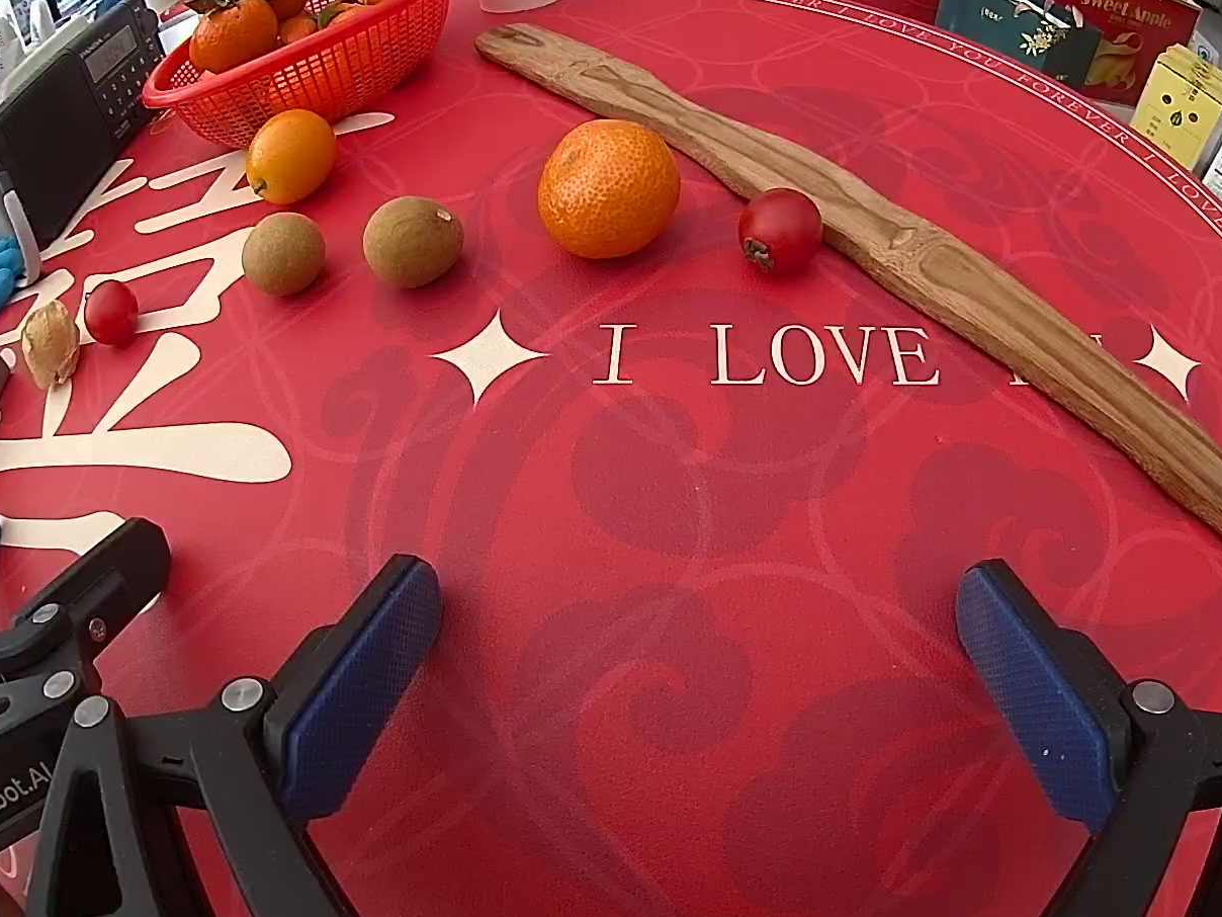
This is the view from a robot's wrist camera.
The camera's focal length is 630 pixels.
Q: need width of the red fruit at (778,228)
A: 2.1 centimeters
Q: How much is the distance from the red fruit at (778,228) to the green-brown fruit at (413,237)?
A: 9.2 centimeters
